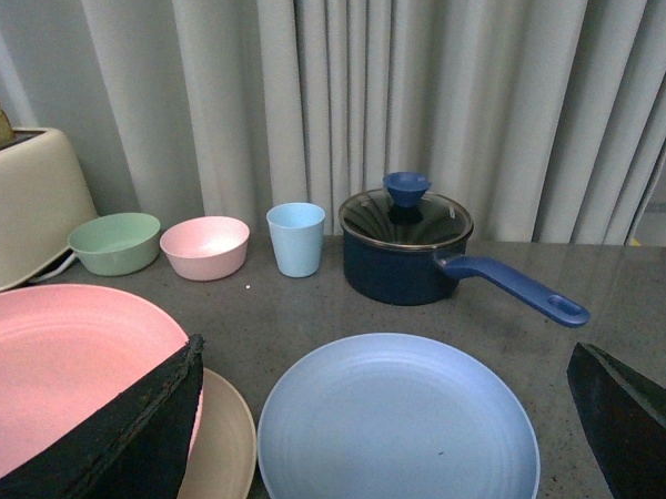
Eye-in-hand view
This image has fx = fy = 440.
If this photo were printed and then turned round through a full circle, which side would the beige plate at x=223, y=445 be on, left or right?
Left.

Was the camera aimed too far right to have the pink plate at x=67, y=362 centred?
Yes.

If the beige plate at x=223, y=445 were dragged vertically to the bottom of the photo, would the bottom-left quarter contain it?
Yes.

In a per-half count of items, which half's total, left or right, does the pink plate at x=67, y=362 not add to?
Right.

